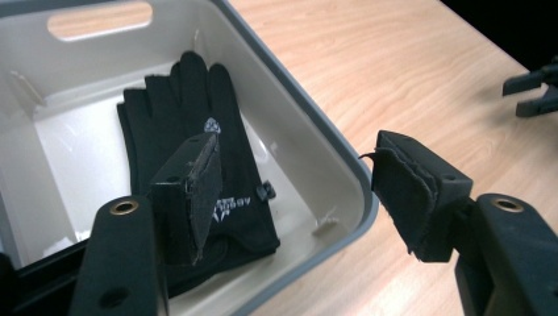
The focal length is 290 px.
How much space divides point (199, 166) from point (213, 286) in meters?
0.169

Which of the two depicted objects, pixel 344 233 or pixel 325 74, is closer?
pixel 344 233

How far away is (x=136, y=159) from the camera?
24.8cm

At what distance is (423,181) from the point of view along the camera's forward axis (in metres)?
0.078

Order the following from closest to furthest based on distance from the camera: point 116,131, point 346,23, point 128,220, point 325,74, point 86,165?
1. point 128,220
2. point 86,165
3. point 116,131
4. point 325,74
5. point 346,23

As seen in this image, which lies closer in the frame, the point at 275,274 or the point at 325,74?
the point at 275,274

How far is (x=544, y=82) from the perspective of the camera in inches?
14.67

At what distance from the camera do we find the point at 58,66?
0.255m

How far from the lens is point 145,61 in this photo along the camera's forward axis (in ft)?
0.975

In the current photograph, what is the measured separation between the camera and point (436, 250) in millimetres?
78

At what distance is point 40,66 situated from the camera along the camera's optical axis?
0.246 metres

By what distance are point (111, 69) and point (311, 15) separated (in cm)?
30.9

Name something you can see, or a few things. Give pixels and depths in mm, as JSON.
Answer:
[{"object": "black gloves", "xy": [178, 132], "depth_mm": 268}, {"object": "small white logo", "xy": [212, 124], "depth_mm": 277}, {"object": "grey bin", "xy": [329, 149], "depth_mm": 206}]

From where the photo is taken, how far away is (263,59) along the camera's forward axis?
0.234 metres

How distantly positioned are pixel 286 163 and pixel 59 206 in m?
0.188

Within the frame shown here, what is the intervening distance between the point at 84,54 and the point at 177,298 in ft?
0.751

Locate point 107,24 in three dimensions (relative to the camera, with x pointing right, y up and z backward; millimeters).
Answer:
(-203, 159, -337)

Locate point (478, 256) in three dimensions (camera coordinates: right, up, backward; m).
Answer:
(0.047, -0.023, -0.065)
